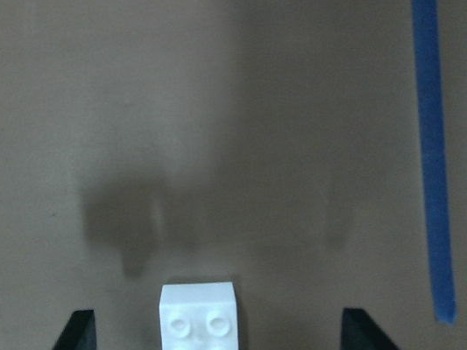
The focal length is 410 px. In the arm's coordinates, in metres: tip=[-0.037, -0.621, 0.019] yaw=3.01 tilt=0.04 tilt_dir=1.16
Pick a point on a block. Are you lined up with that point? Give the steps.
Block: at (199, 327)
Where the gripper would land: (218, 298)
Offset right in the image ≈ -0.008 m
Offset up in the image ≈ -0.013 m
Image right, in the arm's axes = (cos(yaw), sin(yaw)) = (cos(3.01), sin(3.01)) = (-0.991, 0.131)
Image up, in the arm's axes = (-sin(yaw), cos(yaw)) = (-0.131, -0.991)
Move = offset right · image right + offset up · image up = -0.008 · (-0.991, 0.131) + (-0.013) · (-0.131, -0.991) = (0.010, 0.012) m
Target = tip + move = (-0.037, -0.621) + (0.010, 0.012) = (-0.027, -0.609) m
Length of the move = √(0.010² + 0.012²) = 0.016 m
Lined up (within 0.02 m)? 0.016 < 0.02, so yes
